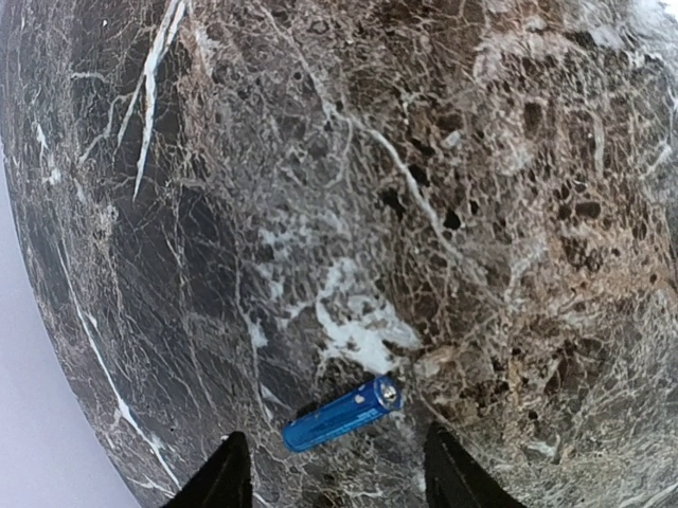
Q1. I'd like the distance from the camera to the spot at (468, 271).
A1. Roughly 7.9 cm from the viewpoint.

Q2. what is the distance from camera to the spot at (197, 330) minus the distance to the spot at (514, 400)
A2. 4.1 cm.

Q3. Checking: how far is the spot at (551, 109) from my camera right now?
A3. Roughly 6.2 cm from the viewpoint.

